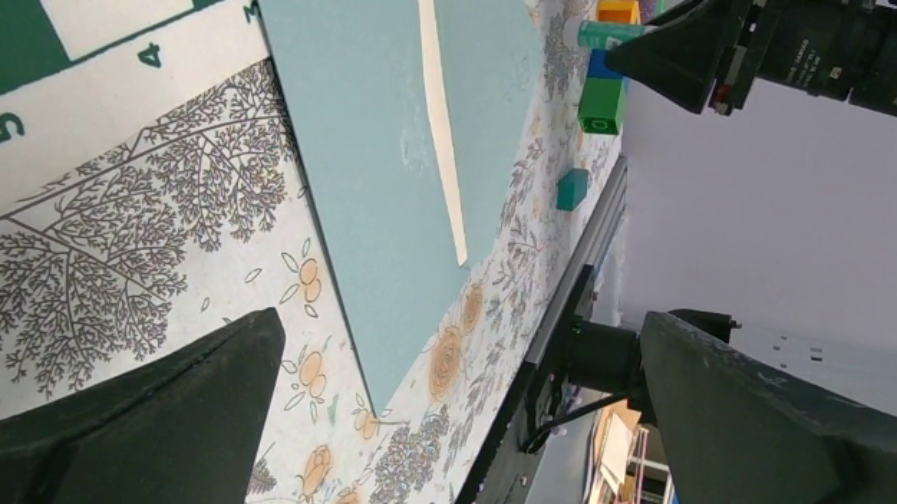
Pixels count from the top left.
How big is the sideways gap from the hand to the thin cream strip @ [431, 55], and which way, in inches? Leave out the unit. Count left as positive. +0.5
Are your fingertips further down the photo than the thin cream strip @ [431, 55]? yes
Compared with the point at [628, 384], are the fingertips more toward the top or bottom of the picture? top
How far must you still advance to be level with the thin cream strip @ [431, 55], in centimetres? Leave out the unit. 15.7
